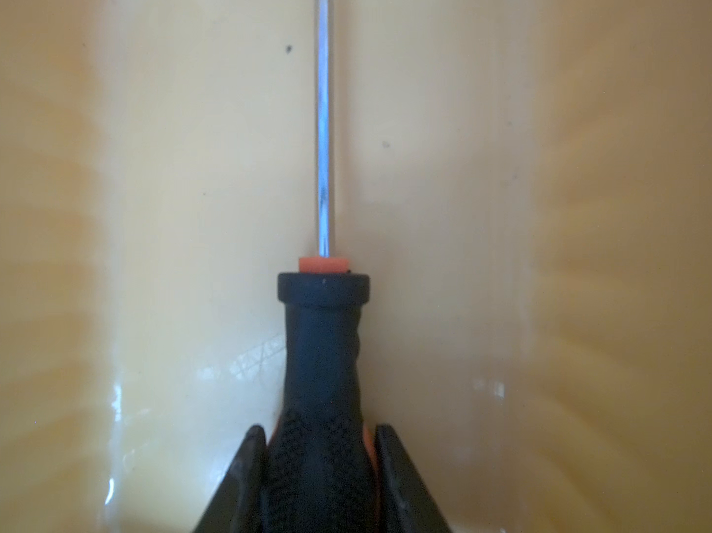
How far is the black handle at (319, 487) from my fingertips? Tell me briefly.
The gap from the gripper tips to the black handle at (319, 487) is around 1.9 cm.
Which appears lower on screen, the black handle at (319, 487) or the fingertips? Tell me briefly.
The black handle at (319, 487) is lower in the shot.
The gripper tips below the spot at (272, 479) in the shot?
No.
